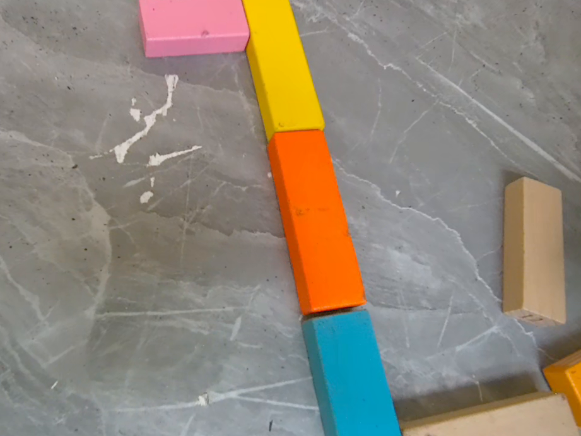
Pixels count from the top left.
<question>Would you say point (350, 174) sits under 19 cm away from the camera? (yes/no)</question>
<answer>No</answer>
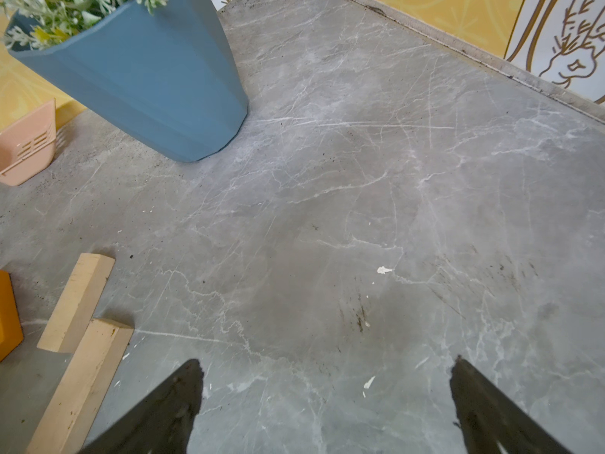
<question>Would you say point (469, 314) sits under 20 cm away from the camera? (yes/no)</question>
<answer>Yes</answer>
